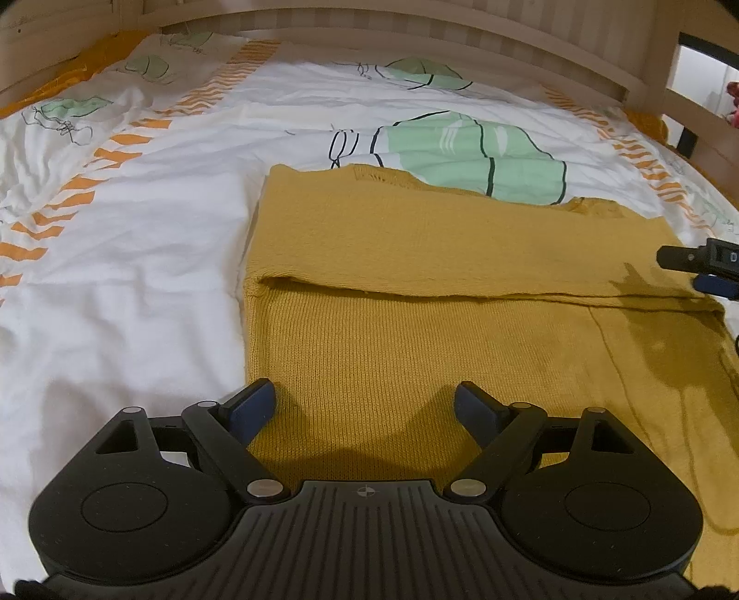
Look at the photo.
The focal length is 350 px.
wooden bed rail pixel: (419,49)
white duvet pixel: (138,286)
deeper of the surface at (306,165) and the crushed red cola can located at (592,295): Not found.
